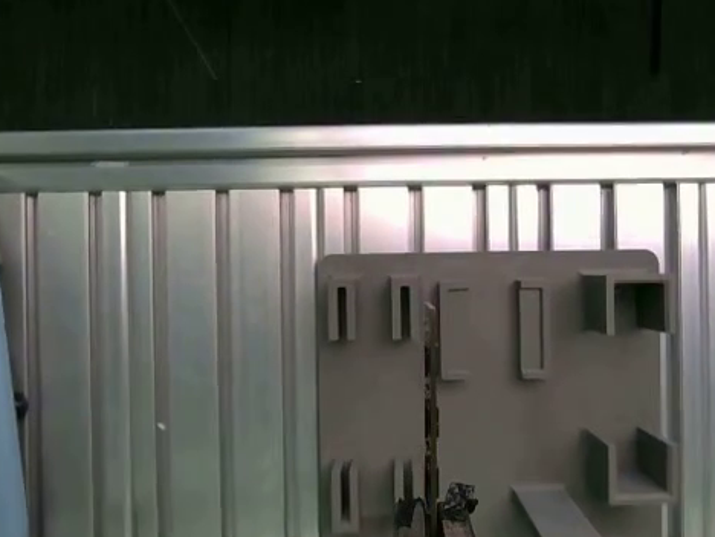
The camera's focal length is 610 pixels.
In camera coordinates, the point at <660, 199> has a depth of 36 centimeters.
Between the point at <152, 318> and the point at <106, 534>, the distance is 14 centimeters.
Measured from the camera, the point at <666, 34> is 120 centimeters away.
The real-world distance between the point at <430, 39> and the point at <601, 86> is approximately 36 centimeters.
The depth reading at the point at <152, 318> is 38 centimeters.
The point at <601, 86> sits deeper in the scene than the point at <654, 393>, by 84 centimeters.
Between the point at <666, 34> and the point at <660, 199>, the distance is 105 centimeters.
